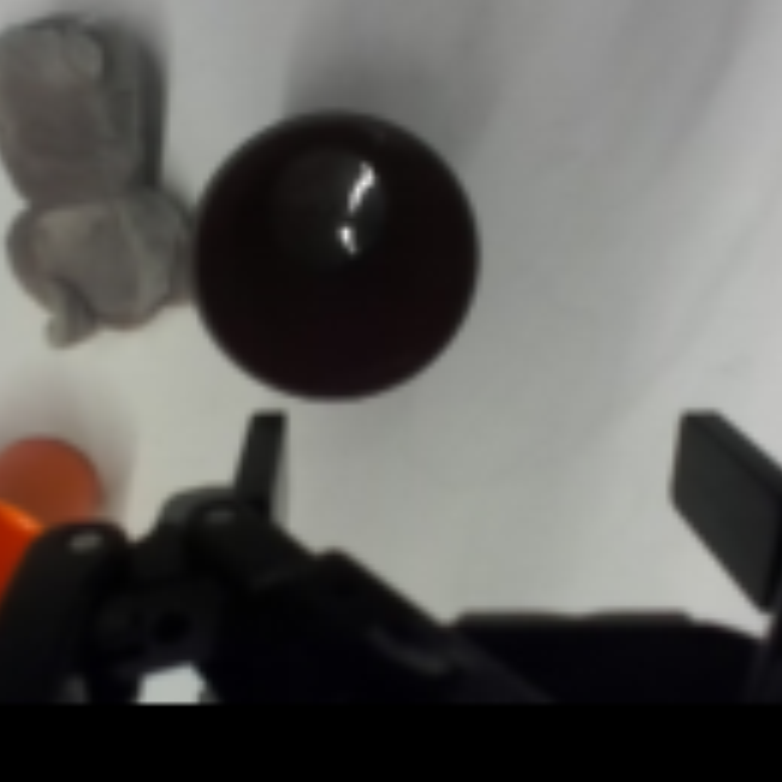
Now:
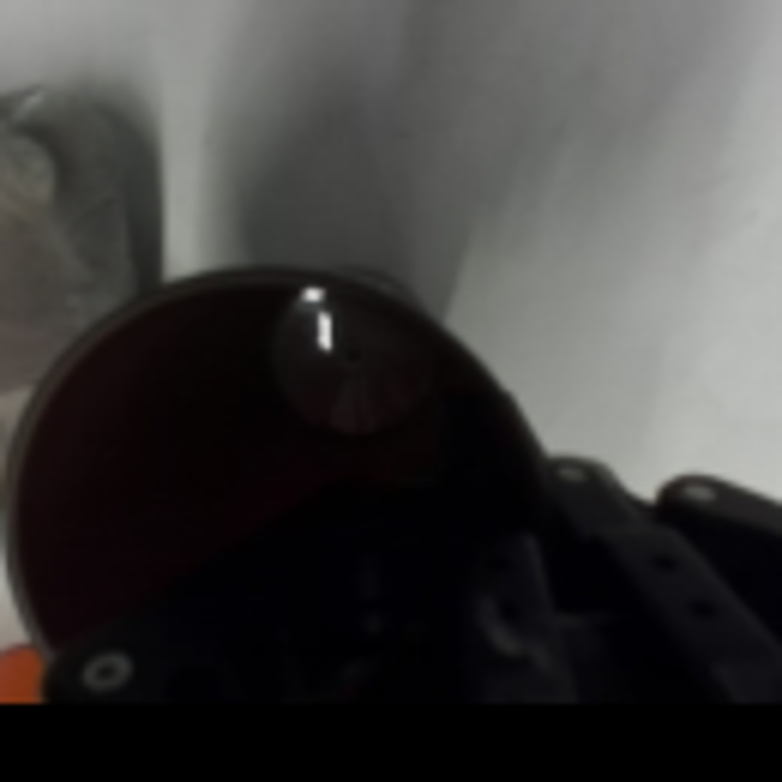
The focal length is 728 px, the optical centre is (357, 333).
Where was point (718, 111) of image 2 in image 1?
[558, 79]
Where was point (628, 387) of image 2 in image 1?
[491, 278]
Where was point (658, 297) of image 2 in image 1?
[514, 211]
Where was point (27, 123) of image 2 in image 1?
[87, 28]
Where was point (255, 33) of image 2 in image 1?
out of view
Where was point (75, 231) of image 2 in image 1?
[109, 102]
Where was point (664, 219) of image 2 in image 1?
[519, 154]
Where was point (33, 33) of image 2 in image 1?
out of view
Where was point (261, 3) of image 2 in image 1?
out of view
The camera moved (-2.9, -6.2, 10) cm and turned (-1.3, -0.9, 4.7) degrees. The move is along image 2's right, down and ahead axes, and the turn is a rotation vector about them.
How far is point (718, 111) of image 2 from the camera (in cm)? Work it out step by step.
Match in image 1: (558, 79)
Lens distortion: small
Without the rotation = (558, 79) rotated by (1.3, 0.9, -4.7) degrees = (550, 43)
Disparity in x = 550 − 718 = -168 px
Pixels from centre = 550 − 357 = 193 px
Depth = (focal length × move right − pixels from centre × move ahead) ÷ disparity = (728 × (-2.9) − 193 × 10) ÷ (-168) = (-2111.2 − 1930) ÷ (-168) = -4041.2 ÷ (-168) = 24.1 cm
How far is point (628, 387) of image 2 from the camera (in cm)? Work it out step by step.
Match in image 1: (491, 278)
Lens distortion: small
Without the rotation = (491, 278) rotated by (1.3, 0.9, -4.7) degrees = (497, 250)
Disparity in y = 250 − 387 = -137 px
Pixels from centre = 250 − 333 = -83 px
Depth = (focal length × move down − pixels from centre × move ahead) ÷ disparity = (728 × (-6.2) − (-83) × 10) ÷ (-137) = (-4513.6 − (-830)) ÷ (-137) = -3683.6 ÷ (-137) = 26.9 cm
